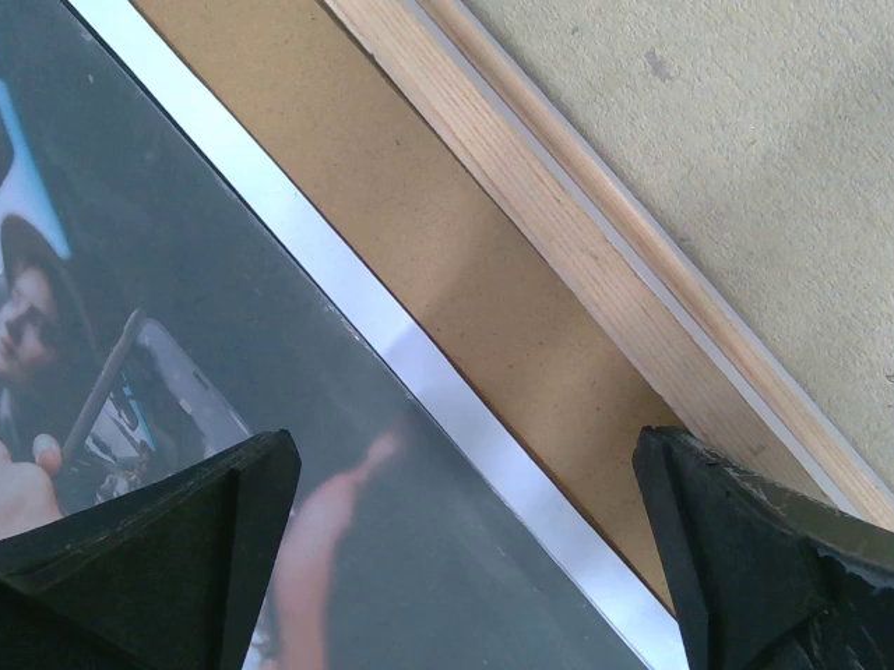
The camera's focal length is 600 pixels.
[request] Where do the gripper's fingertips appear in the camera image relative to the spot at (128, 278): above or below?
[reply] below
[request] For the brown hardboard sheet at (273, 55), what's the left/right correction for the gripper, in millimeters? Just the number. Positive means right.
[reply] -56
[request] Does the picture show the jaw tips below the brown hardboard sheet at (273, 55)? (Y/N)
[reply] Y
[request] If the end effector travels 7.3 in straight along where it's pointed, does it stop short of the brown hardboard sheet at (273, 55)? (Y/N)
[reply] N
